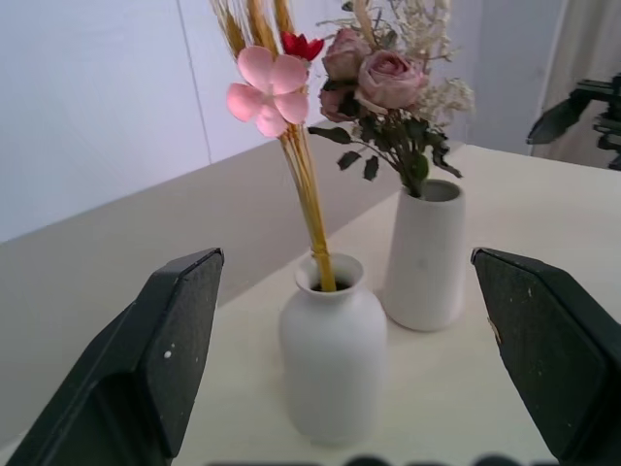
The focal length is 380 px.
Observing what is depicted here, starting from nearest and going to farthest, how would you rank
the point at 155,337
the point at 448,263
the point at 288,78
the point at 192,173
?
the point at 155,337 < the point at 288,78 < the point at 448,263 < the point at 192,173

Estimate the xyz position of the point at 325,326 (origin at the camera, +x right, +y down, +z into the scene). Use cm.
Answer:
(1.0, 5.6, 23.5)

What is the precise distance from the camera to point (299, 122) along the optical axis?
8.26 inches

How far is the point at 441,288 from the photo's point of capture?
1.146ft

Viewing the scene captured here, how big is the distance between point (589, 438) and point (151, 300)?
8.0 centimetres

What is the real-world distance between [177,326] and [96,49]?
26.53 inches

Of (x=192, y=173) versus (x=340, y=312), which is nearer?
(x=340, y=312)

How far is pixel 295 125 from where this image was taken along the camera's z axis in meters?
0.213

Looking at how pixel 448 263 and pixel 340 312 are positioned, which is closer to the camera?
pixel 340 312

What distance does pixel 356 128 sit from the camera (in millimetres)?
315

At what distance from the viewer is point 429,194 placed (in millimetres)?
354

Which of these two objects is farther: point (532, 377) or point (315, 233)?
point (315, 233)

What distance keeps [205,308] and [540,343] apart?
7.2cm

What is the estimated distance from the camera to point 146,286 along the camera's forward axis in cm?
7.4

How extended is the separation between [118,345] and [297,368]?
204 millimetres

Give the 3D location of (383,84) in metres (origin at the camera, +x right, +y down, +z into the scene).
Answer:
(0.048, -0.098, 0.247)

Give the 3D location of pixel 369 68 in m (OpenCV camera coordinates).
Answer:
(0.040, -0.114, 0.256)

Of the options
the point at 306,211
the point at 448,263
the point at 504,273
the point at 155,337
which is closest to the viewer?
the point at 155,337

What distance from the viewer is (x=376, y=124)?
0.298 metres

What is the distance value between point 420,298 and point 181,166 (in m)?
0.575

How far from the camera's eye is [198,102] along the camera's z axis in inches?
29.15

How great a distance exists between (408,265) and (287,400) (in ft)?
0.513

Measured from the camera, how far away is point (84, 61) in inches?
22.77
